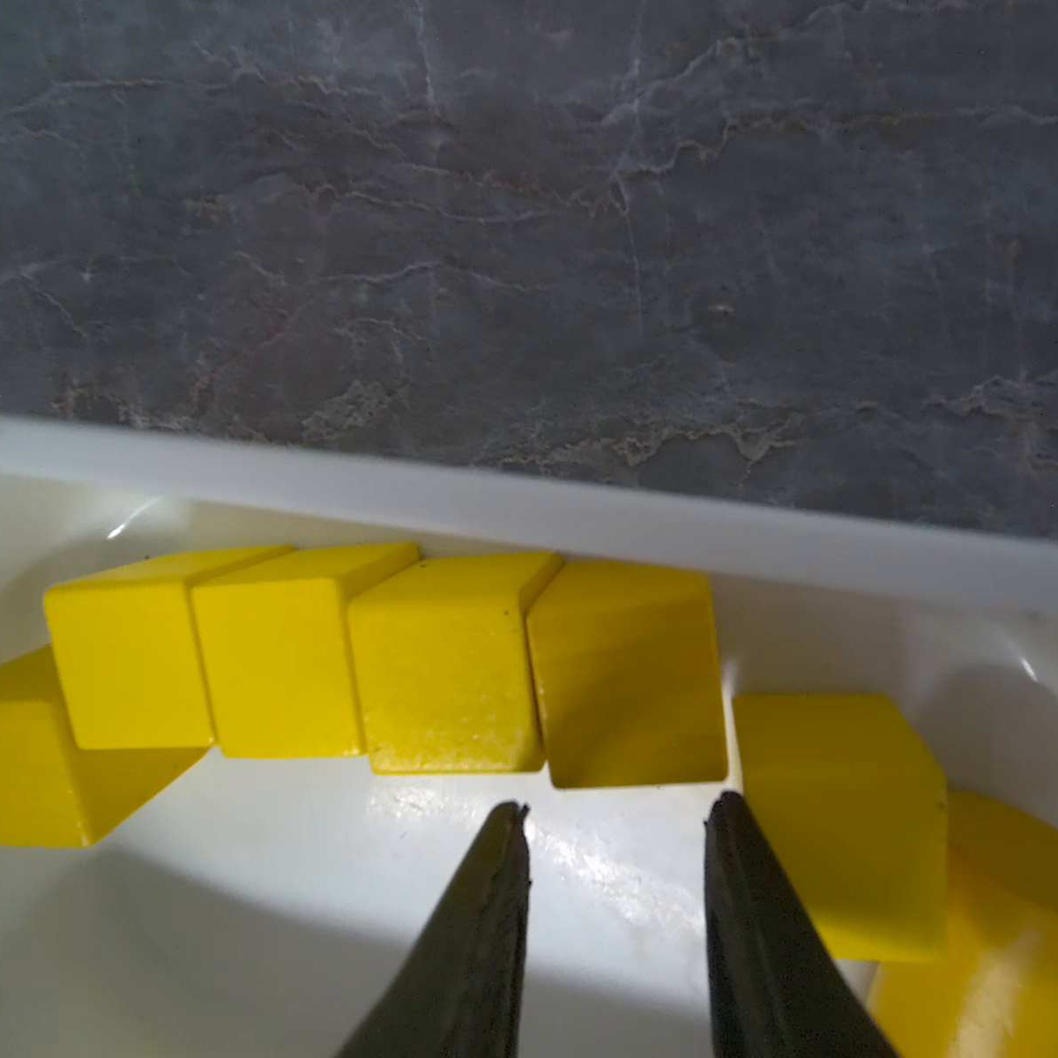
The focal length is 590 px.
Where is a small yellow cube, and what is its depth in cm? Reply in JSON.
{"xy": [438, 622], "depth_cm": 9.9}
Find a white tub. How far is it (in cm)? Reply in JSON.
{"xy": [273, 897], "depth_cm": 14.6}
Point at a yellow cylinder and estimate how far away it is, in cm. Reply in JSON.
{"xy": [1038, 905], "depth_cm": 9.7}
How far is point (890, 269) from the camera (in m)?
0.111
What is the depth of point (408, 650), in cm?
10.0
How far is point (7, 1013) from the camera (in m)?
0.131
